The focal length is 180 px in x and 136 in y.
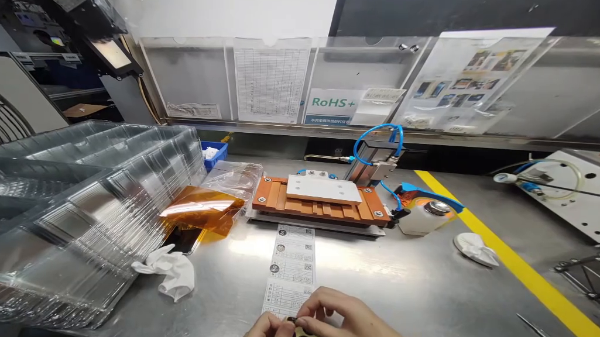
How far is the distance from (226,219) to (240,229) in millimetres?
48

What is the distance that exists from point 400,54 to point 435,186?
55.9cm

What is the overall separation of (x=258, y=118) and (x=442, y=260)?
706 mm

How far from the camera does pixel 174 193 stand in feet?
1.261

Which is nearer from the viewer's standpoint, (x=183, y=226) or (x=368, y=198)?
(x=183, y=226)

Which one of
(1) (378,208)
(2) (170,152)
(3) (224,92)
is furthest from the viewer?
(3) (224,92)

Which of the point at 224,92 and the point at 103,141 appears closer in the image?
the point at 103,141

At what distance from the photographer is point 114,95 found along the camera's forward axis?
574 mm

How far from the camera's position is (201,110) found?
0.617 m

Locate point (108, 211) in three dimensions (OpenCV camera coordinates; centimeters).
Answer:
(-27.8, 8.4, 21.5)

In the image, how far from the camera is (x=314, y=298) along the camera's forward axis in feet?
0.859

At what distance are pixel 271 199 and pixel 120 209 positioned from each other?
0.953 feet

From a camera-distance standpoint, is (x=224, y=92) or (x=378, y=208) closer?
(x=378, y=208)

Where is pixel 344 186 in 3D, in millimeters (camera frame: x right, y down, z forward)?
(104, 59, 492)

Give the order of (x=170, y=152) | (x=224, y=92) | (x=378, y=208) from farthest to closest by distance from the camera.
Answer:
(x=224, y=92)
(x=378, y=208)
(x=170, y=152)

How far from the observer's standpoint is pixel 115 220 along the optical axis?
0.226 metres

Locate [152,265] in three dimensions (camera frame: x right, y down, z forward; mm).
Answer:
(-276, 244, 290)

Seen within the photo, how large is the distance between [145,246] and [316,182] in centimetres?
41.5

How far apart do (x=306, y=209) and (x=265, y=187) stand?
0.124 metres

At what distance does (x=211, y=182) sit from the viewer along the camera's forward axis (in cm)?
51.0

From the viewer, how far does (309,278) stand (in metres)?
0.368

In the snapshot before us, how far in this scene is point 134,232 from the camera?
26.5 cm

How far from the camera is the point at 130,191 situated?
24.9 centimetres
